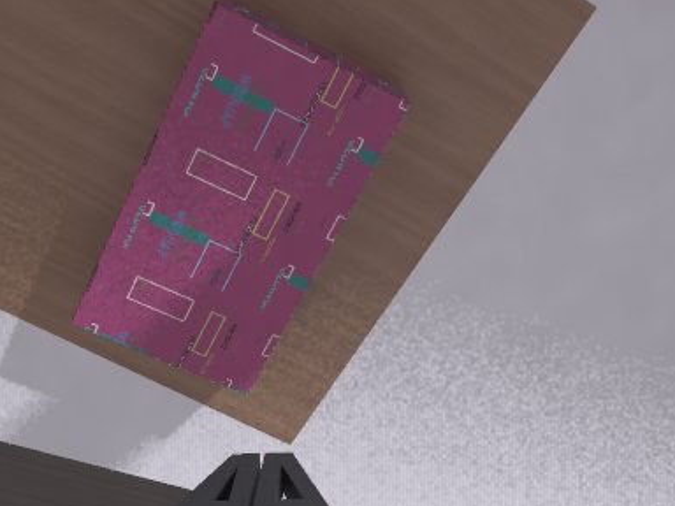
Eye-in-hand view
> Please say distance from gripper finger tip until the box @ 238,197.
20.7 cm
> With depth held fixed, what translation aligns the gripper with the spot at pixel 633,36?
right 15.6 cm and up 5.0 cm
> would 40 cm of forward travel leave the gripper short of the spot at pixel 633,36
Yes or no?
no
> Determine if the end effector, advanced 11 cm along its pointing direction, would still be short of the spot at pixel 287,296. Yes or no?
yes
